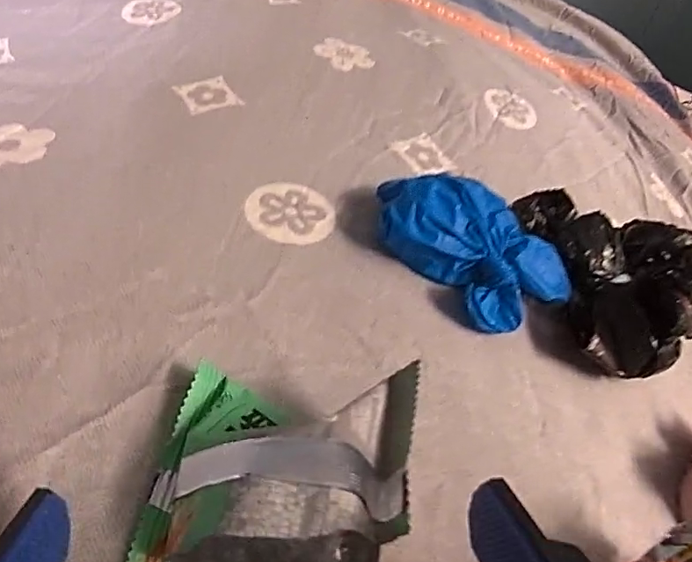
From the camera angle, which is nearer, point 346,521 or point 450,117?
point 346,521

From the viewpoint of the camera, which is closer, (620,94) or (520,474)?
(520,474)

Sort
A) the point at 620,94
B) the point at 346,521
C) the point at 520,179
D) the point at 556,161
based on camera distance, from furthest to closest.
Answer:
the point at 620,94 > the point at 556,161 > the point at 520,179 > the point at 346,521

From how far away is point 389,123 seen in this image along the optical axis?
1.097 feet

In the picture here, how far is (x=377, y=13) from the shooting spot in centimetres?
47.2

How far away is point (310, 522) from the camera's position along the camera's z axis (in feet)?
0.363

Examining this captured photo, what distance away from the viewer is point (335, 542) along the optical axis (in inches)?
4.30

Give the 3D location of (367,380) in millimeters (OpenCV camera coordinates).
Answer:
(8, 36, 196)

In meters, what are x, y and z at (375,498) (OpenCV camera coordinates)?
(0.008, 0.050, 0.119)

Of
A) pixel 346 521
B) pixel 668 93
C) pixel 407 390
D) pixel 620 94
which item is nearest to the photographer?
pixel 346 521

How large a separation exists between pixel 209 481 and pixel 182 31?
0.335 m

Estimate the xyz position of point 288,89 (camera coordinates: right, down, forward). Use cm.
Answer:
(-3.3, -12.4, 33.2)

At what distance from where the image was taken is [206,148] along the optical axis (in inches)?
10.56

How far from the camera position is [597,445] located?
210mm

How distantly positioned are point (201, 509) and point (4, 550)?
51 millimetres

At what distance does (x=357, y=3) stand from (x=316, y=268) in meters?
0.365

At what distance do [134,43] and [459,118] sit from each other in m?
0.227

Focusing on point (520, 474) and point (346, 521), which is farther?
point (520, 474)

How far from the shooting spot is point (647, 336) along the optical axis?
226mm

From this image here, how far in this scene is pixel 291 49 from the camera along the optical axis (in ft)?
1.208

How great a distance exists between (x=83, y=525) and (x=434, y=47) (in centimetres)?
44.7

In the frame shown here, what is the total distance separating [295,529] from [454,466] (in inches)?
3.38

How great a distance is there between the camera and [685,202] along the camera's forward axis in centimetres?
42.2
